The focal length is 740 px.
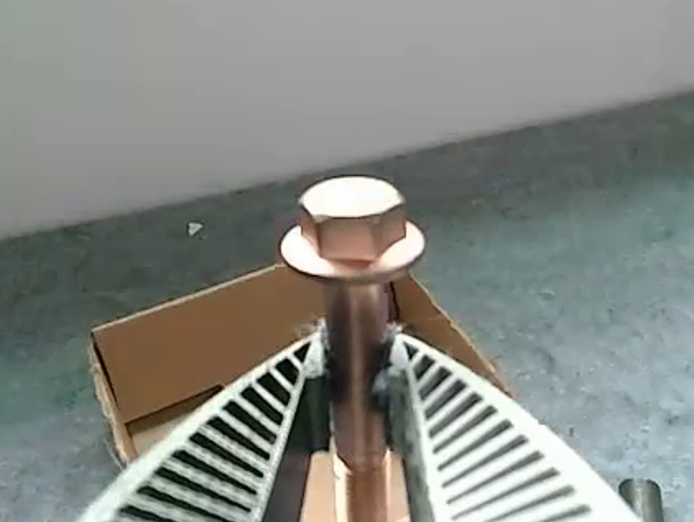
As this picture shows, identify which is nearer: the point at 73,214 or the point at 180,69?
the point at 180,69

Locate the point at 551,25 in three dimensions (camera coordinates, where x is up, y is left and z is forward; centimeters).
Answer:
(16.7, -14.5, 51.7)

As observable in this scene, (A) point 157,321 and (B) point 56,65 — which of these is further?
(B) point 56,65

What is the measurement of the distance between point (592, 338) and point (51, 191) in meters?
0.340

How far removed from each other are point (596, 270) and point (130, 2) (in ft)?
1.023

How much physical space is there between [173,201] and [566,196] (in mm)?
266

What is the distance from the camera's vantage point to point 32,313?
0.433 m

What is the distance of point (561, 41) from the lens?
0.528m

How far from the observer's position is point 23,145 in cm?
45.4

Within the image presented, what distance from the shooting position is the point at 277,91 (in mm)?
483

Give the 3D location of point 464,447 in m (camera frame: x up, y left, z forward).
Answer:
(-0.024, -0.015, 0.094)

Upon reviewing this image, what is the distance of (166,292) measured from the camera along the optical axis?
0.441m

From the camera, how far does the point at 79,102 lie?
448 mm

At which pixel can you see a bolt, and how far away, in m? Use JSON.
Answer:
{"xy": [351, 239], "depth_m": 0.105}

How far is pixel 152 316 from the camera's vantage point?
35.1 cm

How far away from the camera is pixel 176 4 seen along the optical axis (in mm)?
430

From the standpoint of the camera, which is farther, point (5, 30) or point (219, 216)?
point (219, 216)

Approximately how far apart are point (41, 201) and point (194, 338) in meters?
0.183
